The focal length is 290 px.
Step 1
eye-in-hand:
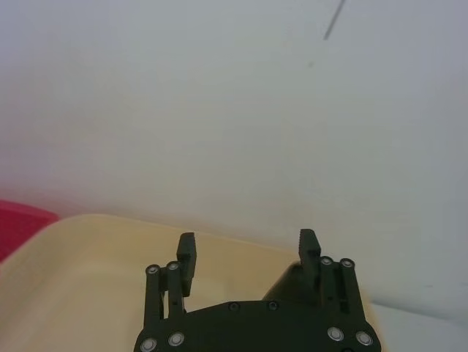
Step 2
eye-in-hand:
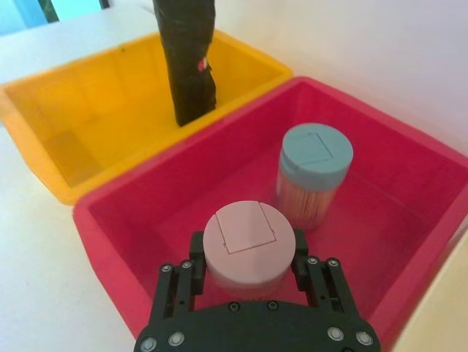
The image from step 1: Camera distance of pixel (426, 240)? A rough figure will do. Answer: 0.36 m
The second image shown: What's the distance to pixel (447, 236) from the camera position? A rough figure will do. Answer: 0.17 m
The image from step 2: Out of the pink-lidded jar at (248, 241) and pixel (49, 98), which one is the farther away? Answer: pixel (49, 98)
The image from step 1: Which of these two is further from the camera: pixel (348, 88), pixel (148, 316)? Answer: pixel (348, 88)
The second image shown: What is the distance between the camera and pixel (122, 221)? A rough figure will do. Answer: 0.22 m
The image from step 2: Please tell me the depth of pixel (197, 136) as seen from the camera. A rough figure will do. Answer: 0.23 m
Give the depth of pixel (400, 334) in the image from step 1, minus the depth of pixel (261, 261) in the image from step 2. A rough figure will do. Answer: 0.21 m
